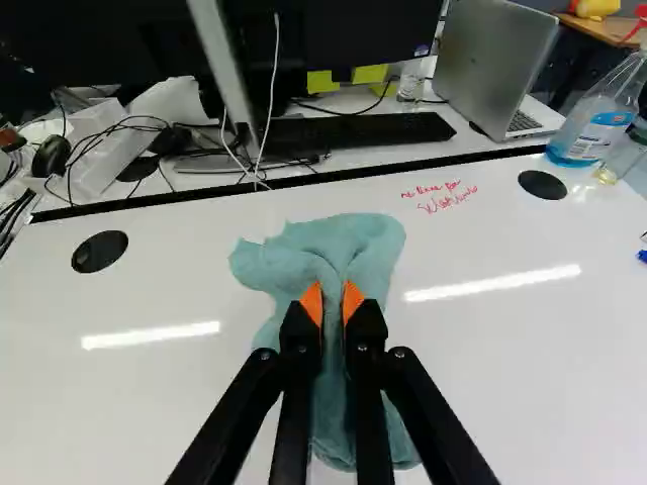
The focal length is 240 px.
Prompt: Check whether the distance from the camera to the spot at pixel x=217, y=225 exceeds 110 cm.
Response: No.

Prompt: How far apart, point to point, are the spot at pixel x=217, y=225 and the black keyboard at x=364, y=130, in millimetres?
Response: 380 mm.

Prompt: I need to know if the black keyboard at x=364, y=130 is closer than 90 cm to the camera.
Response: Yes.

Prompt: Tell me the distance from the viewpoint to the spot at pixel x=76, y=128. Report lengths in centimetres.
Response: 49.8 cm.

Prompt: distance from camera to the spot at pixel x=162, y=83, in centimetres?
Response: 52.5 cm.

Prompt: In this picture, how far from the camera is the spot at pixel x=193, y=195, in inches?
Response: 19.1 in.

